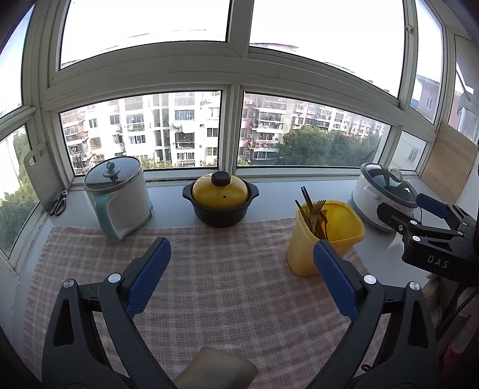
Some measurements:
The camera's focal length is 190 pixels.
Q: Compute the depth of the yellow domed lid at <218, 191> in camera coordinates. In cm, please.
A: 44.3
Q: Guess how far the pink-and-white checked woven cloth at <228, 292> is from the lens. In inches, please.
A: 13.0
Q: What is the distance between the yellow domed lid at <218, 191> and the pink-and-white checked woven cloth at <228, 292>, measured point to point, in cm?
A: 23.4
